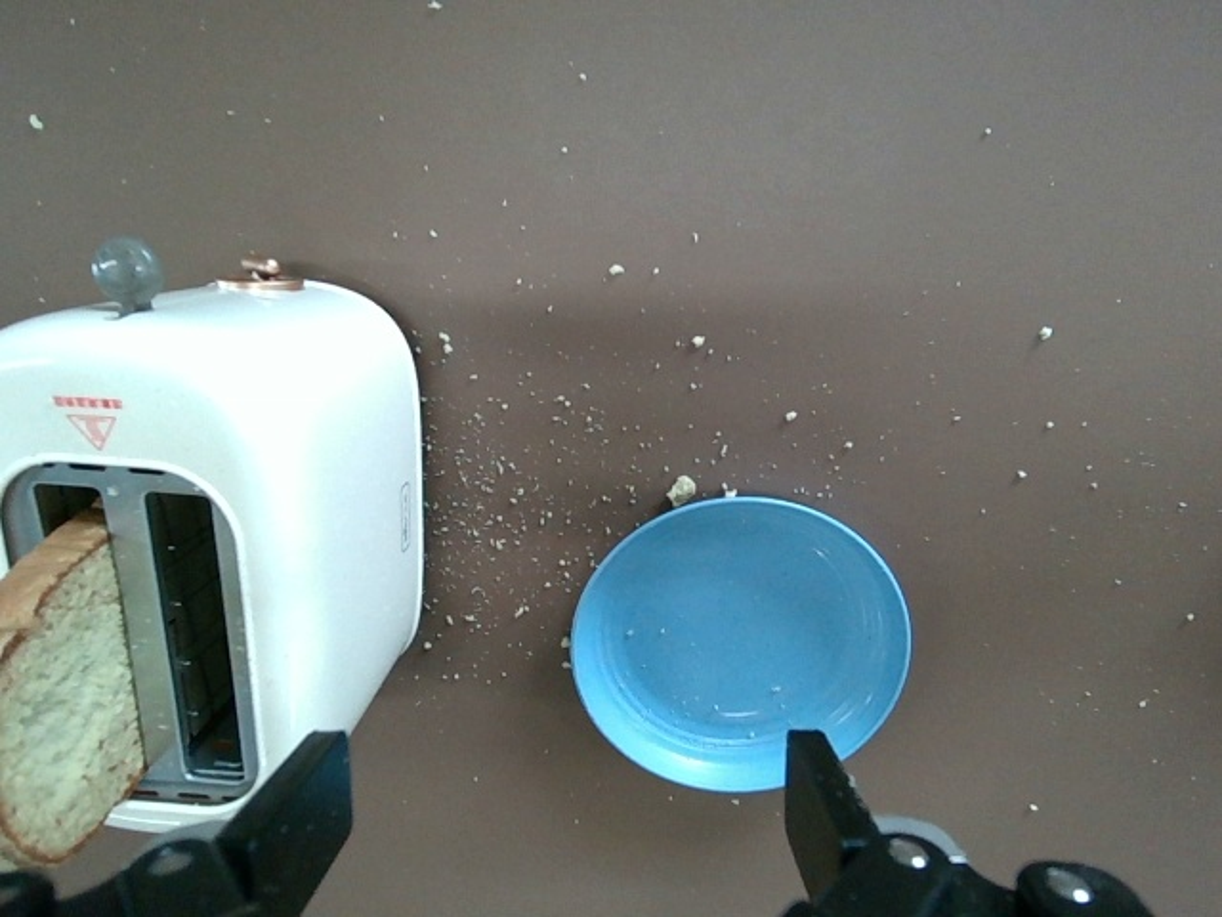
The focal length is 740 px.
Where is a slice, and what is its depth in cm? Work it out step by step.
Pixel: (69, 721)
Opposite edges: (72, 520), (72, 853)
Size in pixels = 853 - 520 = 333 px
True size ≈ 11.8 cm
Distance from the camera = focal length × true size / size in pixels = 740 × 11.8 / 333 = 26.2 cm
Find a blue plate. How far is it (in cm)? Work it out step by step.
Pixel: (745, 621)
Opposite edges: (589, 711), (889, 573)
Size in pixels = √((889 - 589)² + (711 - 573)²) = 330 px
True size ≈ 19.4 cm
Distance from the camera = focal length × true size / size in pixels = 740 × 19.4 / 330 = 43.5 cm
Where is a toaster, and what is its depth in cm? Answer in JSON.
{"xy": [235, 415], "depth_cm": 25.5}
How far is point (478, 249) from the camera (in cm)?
38.7
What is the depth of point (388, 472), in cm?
36.0
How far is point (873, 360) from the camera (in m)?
0.397
